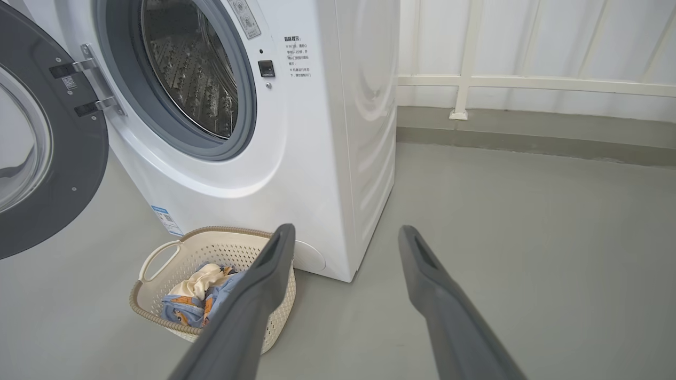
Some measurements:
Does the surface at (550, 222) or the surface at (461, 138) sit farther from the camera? The surface at (461, 138).
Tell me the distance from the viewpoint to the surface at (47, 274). ~702 mm.
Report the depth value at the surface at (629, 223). ~651 mm.
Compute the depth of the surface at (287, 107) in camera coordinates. ~372 mm.
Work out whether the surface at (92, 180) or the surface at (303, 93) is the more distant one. The surface at (92, 180).
